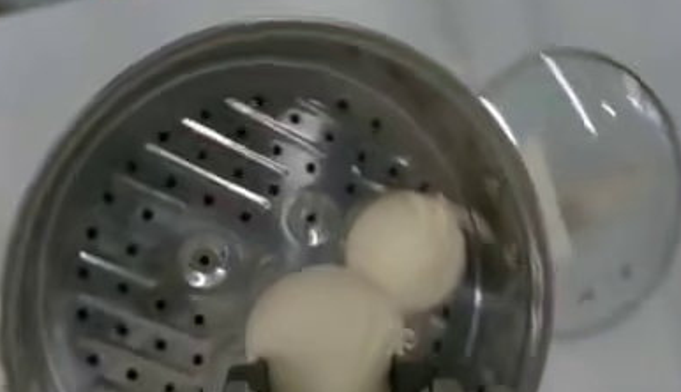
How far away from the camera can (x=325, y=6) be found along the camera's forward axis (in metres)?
0.531

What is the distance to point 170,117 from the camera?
0.344 meters

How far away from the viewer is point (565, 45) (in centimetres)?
60.7

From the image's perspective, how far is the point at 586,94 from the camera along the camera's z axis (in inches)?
24.08

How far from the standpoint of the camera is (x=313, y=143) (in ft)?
1.228

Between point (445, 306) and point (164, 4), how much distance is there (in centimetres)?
33.2

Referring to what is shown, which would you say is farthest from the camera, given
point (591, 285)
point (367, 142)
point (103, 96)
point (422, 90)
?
point (591, 285)

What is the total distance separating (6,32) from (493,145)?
1.236 ft

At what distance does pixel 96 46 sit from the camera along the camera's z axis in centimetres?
46.9

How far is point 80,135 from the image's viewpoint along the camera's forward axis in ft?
0.955

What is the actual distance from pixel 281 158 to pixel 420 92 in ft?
0.306

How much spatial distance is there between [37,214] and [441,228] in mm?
229

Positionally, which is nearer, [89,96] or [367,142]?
[367,142]

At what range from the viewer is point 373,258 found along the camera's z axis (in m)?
0.349

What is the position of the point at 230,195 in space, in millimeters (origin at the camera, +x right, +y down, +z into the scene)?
(-68, 0, 357)

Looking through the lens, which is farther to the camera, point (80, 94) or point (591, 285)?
point (591, 285)

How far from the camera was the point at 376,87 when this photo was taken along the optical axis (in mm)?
374

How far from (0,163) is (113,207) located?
176mm

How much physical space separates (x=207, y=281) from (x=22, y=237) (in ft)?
0.356

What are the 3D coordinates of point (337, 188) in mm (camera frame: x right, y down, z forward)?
(-2, -5, 380)

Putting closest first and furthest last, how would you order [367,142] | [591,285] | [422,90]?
1. [422,90]
2. [367,142]
3. [591,285]

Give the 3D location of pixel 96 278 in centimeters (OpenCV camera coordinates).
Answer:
(-14.5, 4.8, 33.3)

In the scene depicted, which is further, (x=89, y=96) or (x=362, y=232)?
(x=89, y=96)
